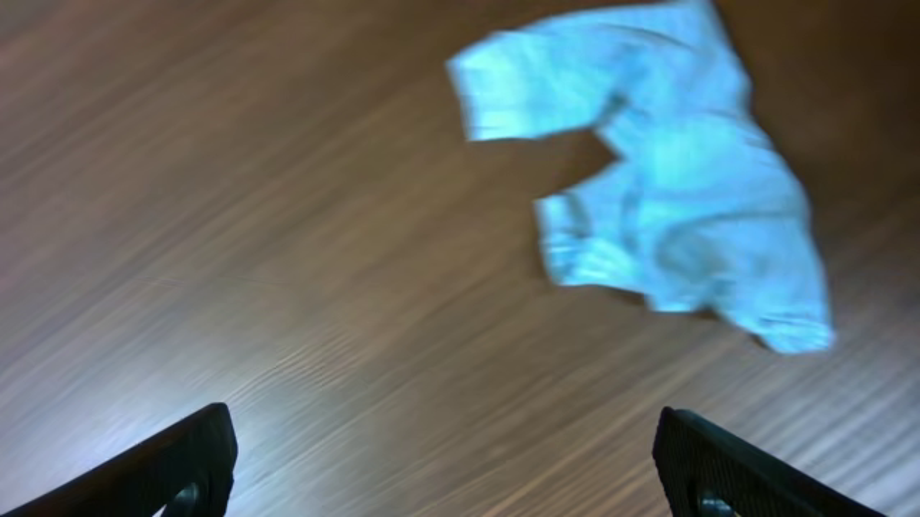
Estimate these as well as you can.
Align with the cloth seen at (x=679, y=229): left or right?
Right, judging by the image.
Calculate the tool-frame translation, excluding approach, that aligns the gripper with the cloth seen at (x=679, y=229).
It's 0.127 metres right and 0.025 metres down.
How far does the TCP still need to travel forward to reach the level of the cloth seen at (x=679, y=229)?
Around 0.179 metres forward.
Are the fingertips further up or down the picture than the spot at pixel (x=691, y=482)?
In the picture, the fingertips appear further up.
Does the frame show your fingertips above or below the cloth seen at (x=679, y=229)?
In the frame, the fingertips are below the cloth seen at (x=679, y=229).
